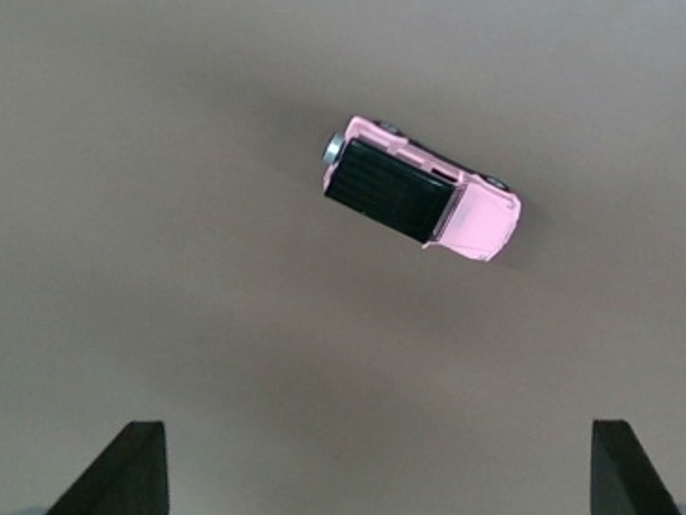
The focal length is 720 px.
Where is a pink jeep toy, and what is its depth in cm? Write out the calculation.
Position in the image: (385, 173)
Endpoints: (328, 145), (508, 237)
Apparent size = sqrt((508 - 328)^2 + (237 - 145)^2) = 202 px
Actual size ≈ 13.0 cm
Depth = focal length * actual size / apparent size = 720 * 13.0 / 202 = 46.3 cm
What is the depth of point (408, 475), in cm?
54.3
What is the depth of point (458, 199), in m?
0.450
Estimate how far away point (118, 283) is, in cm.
51.6
